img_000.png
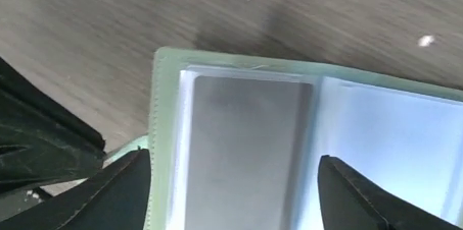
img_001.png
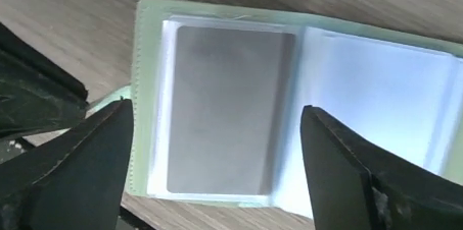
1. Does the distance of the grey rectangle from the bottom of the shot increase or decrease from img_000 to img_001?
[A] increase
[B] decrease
A
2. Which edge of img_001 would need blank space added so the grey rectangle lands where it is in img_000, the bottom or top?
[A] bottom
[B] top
B
